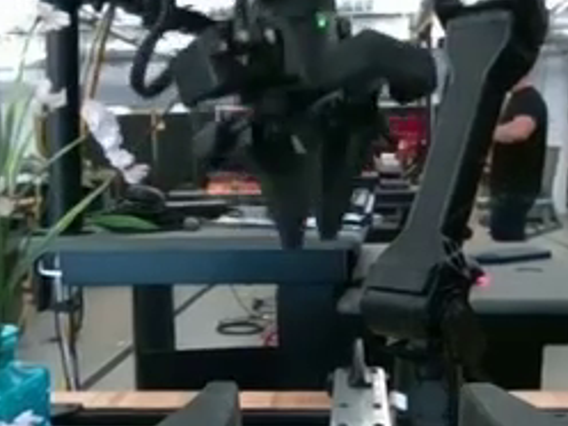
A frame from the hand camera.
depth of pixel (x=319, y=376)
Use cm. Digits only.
97.6
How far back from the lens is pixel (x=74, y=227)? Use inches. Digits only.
41.4
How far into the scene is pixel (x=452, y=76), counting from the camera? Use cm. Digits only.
63.9
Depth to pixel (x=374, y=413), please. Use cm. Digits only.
63.6
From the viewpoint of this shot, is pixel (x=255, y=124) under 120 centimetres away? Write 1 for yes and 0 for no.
1
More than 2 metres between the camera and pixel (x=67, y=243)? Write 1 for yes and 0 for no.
0
